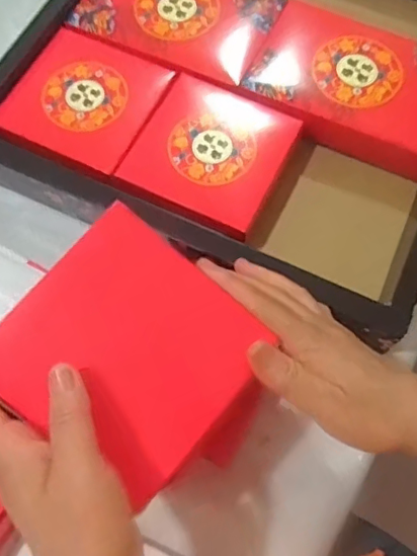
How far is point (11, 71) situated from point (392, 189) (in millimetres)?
377

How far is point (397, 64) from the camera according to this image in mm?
537

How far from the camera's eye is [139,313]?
13.43 inches

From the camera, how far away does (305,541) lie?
1.388 ft

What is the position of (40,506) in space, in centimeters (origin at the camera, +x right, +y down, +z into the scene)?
(-7.9, 10.8, 27.3)

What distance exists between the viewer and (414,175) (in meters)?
0.535

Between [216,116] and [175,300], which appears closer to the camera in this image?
[175,300]

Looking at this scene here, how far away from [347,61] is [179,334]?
0.345 m

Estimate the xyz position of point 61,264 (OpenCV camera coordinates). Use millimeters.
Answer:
(-85, -8, 334)

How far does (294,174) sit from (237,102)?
86 millimetres

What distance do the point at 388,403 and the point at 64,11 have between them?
1.591ft

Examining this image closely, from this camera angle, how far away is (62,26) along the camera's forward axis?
0.561m

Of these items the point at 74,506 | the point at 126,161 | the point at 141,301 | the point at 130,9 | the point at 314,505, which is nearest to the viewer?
the point at 74,506

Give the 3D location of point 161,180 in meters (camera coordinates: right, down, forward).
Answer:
(-0.041, -0.085, 0.501)

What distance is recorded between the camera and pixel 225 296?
1.138 ft

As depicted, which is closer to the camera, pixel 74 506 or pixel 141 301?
pixel 74 506

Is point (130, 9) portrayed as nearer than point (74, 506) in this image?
No

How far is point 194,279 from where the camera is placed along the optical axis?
347mm

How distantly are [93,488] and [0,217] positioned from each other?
13.04 inches

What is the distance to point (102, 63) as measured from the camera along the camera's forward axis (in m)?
0.546

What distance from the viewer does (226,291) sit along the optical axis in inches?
13.68

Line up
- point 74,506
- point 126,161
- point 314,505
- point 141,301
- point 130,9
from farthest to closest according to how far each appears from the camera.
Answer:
point 130,9 > point 126,161 > point 314,505 > point 141,301 > point 74,506

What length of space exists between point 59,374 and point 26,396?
0.028 metres
